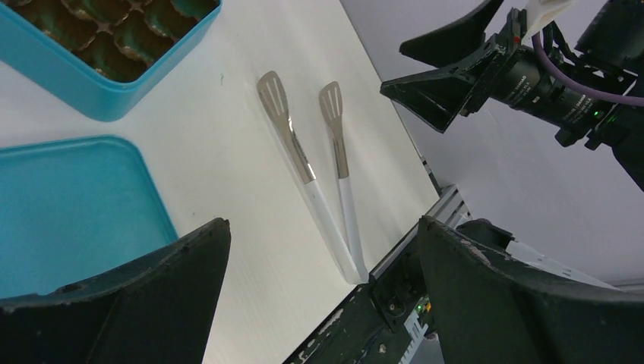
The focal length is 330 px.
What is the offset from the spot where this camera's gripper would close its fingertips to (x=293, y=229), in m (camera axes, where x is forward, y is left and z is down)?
(0.240, 0.038, 0.036)

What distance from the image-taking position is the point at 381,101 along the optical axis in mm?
641

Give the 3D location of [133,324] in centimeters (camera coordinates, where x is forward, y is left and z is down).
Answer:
(7.3, 4.4, 3.2)

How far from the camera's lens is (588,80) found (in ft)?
1.003

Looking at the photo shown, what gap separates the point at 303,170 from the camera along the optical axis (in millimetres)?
430

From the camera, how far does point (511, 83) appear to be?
311 millimetres

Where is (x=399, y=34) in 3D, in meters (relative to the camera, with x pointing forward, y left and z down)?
(0.697, -0.153, -0.317)

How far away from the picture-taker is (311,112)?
483mm

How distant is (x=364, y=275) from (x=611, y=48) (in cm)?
34.2

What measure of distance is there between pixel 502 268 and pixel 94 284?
10.2 centimetres

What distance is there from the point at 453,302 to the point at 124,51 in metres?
0.312

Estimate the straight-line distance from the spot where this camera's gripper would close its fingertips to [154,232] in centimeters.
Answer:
20.1

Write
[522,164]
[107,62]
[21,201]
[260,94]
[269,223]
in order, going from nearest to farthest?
[21,201] → [107,62] → [269,223] → [260,94] → [522,164]

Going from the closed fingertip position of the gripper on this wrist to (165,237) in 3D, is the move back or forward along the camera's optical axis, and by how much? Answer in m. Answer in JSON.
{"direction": "forward", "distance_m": 0.139}

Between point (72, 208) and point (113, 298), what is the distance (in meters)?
0.237

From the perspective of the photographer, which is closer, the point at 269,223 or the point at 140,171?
the point at 140,171

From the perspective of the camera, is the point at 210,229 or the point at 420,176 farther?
the point at 420,176

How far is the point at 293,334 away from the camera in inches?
13.61

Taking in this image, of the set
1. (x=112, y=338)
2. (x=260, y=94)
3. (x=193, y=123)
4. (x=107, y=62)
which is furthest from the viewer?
(x=260, y=94)

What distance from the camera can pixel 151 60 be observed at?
0.932 ft

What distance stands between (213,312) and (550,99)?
343 millimetres

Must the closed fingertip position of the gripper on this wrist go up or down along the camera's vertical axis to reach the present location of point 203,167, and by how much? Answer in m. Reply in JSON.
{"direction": "up", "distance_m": 0.035}

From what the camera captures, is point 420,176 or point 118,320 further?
point 420,176

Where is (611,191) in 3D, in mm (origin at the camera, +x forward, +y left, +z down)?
(577, -505, 15)

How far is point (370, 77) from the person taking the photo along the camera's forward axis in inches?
25.18

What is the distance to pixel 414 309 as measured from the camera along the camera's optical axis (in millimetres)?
493

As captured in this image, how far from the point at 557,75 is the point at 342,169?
27.3cm
